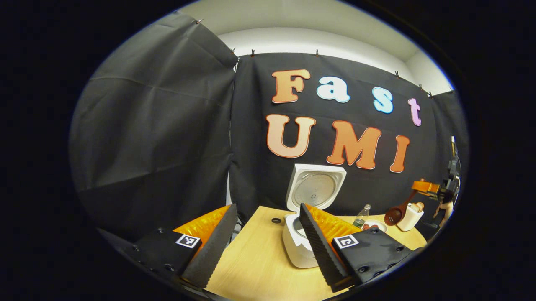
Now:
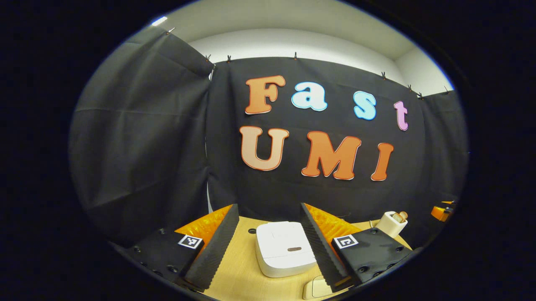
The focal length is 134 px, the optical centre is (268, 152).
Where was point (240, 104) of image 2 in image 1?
[266, 94]
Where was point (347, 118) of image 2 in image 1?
[368, 110]
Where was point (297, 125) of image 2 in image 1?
[322, 115]
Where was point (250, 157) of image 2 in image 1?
[276, 145]
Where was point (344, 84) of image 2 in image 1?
[363, 80]
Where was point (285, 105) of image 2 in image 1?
[311, 96]
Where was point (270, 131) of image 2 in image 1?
[297, 119]
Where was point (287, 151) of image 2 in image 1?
[313, 139]
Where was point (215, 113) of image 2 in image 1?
[241, 102]
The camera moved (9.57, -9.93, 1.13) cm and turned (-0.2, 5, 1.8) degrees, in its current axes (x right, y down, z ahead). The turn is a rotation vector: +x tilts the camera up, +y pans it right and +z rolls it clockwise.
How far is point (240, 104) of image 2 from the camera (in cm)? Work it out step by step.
Same point in image 1: (266, 94)
Lens distortion: too large to triangulate
Depth ≈ 87.4 cm
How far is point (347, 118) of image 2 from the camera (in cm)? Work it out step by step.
Same point in image 1: (368, 110)
Lens distortion: too large to triangulate
Depth ≈ 73.5 cm
